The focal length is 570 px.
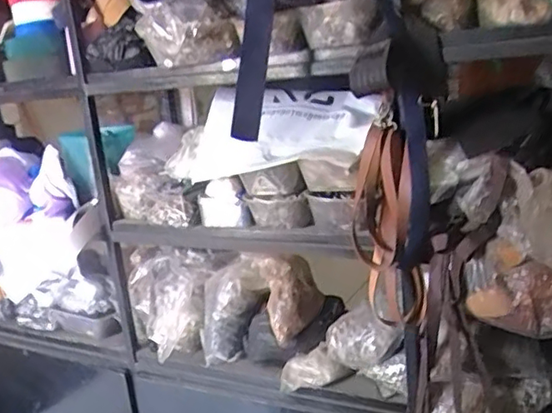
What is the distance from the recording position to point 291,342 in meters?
1.008

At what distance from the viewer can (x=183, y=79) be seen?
36.07 inches

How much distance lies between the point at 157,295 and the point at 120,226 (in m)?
0.151

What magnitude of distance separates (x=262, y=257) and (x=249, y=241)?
0.178 feet

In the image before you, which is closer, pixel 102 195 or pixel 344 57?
pixel 344 57

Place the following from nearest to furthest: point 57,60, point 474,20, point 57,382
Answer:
point 474,20, point 57,60, point 57,382

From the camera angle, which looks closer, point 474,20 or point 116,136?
point 474,20

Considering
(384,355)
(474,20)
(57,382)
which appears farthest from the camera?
(57,382)

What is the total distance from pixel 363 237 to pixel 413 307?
12.4 cm

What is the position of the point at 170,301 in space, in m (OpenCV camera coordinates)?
(-0.194, 0.174, 1.056)

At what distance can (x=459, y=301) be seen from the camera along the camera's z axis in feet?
2.574

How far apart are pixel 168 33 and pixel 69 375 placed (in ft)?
2.643

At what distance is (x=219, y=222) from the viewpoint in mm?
951

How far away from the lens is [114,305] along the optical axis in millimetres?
1175

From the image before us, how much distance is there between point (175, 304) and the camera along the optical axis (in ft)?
3.431

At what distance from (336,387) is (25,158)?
0.774 meters

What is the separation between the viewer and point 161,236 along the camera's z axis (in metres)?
1.042

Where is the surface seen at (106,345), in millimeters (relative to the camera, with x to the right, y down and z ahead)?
(-351, 289, 1186)

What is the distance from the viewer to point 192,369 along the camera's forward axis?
107.9 cm

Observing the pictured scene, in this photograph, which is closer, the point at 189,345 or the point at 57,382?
the point at 189,345

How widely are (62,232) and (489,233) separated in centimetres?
78.6

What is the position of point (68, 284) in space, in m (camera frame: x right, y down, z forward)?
(-0.441, 0.166, 1.218)

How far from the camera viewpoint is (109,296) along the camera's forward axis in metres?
1.185
